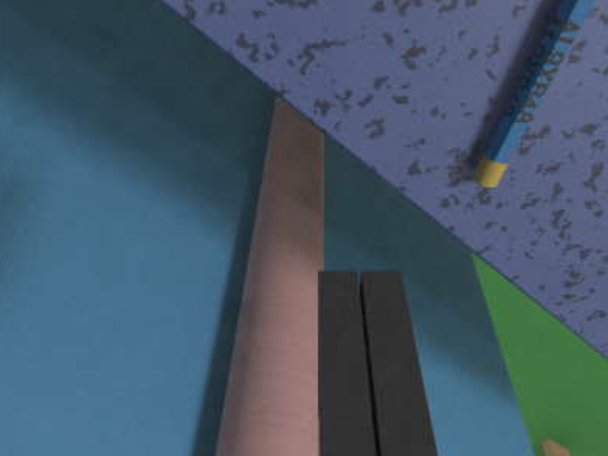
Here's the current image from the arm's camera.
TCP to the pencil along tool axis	5.1 cm.
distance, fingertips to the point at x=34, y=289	36.5 cm.
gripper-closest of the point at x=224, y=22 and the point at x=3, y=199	The point at x=224, y=22.
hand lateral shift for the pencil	Right by 5.2 cm.
